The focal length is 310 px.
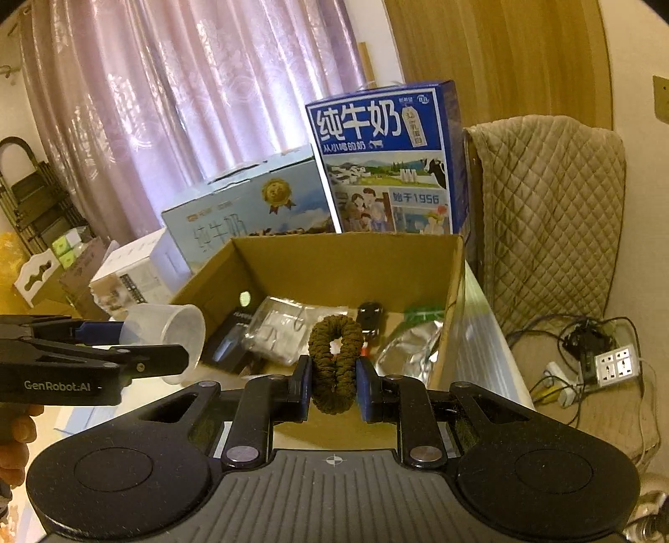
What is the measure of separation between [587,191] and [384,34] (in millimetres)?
522

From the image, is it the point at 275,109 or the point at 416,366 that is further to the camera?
the point at 275,109

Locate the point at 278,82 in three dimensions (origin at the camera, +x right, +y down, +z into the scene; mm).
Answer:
(-240, -893, 1121)

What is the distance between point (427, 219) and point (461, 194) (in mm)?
68

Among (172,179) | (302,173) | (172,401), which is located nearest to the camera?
(172,401)

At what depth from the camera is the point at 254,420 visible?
0.070m

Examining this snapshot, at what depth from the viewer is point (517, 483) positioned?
0.043 metres

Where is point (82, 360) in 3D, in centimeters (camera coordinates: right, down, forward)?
(-12.0, 3.4, 11.0)

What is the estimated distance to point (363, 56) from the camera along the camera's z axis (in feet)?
2.252

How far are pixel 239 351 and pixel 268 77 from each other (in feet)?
4.064

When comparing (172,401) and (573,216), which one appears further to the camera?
(573,216)

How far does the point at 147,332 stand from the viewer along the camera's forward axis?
180 mm

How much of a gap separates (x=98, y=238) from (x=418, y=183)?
1475 millimetres

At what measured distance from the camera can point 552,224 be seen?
1.723 ft

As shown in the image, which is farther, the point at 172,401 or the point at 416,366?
the point at 416,366

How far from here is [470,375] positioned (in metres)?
0.327

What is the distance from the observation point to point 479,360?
0.338 m

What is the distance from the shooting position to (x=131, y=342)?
18.7cm

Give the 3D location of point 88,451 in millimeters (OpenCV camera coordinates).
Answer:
(-53, 35, 45)

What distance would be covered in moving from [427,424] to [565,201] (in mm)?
662

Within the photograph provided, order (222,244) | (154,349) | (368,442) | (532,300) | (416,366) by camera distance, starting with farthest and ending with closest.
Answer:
(532,300) > (222,244) > (416,366) > (368,442) > (154,349)

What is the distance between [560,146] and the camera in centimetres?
44.0

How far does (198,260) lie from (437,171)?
1.389 feet
